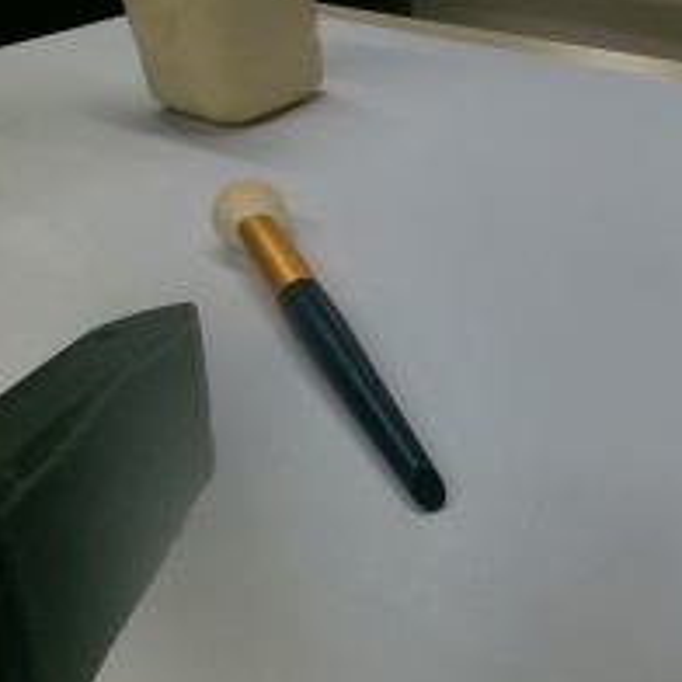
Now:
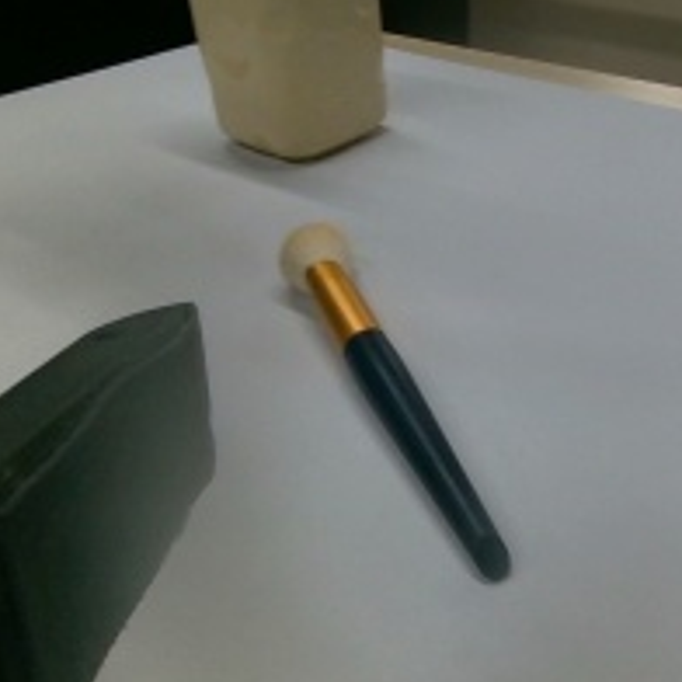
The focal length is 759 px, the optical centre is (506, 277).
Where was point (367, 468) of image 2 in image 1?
[303, 412]
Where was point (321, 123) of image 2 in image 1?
[255, 86]
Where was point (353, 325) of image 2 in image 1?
[287, 276]
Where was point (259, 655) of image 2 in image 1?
[195, 592]
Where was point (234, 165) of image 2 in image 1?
[167, 131]
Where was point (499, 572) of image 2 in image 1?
[435, 502]
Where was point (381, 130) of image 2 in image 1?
[317, 94]
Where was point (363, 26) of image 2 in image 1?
out of view
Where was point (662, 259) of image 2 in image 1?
[598, 209]
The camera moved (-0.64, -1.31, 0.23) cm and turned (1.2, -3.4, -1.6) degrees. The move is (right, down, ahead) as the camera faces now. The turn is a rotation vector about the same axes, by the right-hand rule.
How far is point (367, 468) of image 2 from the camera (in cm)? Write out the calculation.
Same point in image 1: (303, 412)
Lens distortion: small
With the camera's turn undone = (303, 412) rotated by (-1.2, 3.4, 1.6) degrees = (346, 421)
Disparity in y = 421 - 468 = -47 px
Pixels from centre = 421 - 277 = 144 px
Depth = (focal length * move down - pixels from centre * move ahead) / disparity = (759 * (-1.31) - 144 * 0.23) / (-47) = (-994.29 - 33.12) / (-47) = -1027.41 / (-47) = 21.9 cm
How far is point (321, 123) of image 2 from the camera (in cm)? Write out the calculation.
Same point in image 1: (255, 86)
Lens distortion: small
With the camera's turn undone = (255, 86) rotated by (-1.2, 3.4, 1.6) degrees = (310, 100)
Disparity in y = 100 - 123 = -23 px
Pixels from centre = 100 - 277 = -177 px
Depth = (focal length * move down - pixels from centre * move ahead) / disparity = (759 * (-1.31) - (-177) * 0.23) / (-23) = (-994.29 - (-40.71)) / (-23) = -953.58 / (-23) = 41.5 cm
